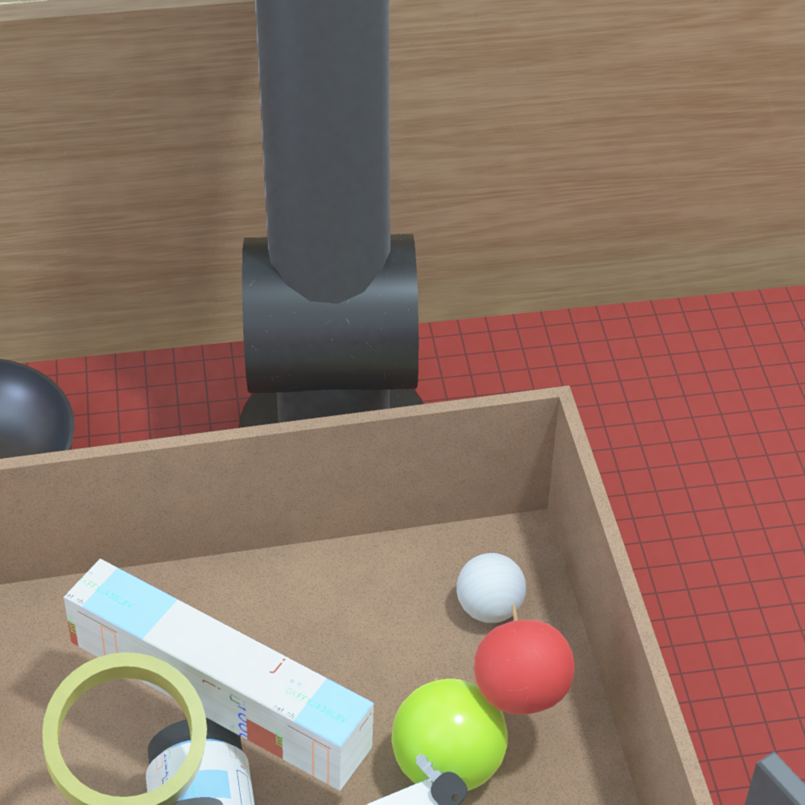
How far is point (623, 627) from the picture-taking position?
1.11 m

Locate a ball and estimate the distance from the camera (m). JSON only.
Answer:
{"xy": [491, 588], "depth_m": 1.186}

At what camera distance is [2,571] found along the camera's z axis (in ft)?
4.03

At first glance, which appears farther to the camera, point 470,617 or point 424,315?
point 424,315

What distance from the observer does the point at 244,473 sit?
120.0cm

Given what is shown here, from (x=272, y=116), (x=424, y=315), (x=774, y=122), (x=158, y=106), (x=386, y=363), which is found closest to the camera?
(x=272, y=116)

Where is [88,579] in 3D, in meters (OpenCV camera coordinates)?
(-0.194, 0.109, 1.107)

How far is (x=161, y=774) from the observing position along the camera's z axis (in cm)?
107.3

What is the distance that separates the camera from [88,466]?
1.17 meters

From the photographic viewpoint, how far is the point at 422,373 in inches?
54.50

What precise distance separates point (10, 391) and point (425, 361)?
31.6 centimetres

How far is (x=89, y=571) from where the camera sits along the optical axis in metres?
1.11

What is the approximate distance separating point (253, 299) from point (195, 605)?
219 mm

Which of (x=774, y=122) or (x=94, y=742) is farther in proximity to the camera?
(x=774, y=122)

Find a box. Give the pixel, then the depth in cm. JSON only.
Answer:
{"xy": [226, 673], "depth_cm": 106.1}

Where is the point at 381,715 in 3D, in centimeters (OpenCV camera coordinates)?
(-1.3, 20.4, 116.7)

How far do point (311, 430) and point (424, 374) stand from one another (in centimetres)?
21.9

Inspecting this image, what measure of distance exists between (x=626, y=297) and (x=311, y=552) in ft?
1.29

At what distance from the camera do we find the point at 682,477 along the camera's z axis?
1313 millimetres
